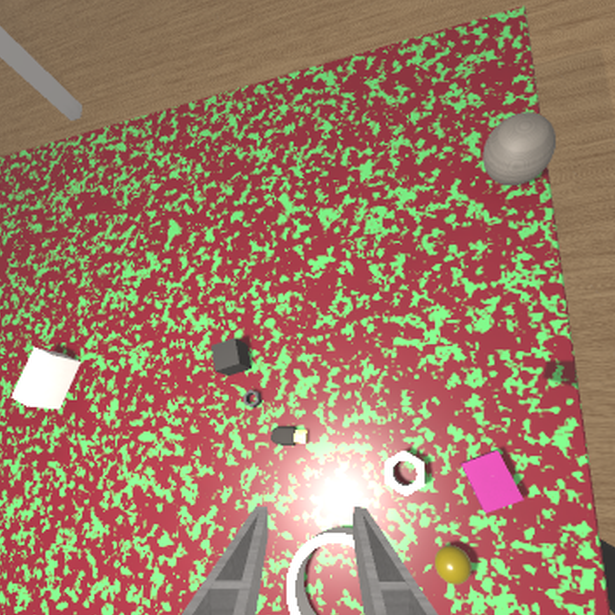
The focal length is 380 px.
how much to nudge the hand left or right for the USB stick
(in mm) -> 22 mm left, approximately.
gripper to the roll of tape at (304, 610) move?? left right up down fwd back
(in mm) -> 6 mm left, 216 mm down and 186 mm forward to reach the roll of tape.
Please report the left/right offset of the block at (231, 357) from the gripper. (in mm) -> Close to 80 mm left.
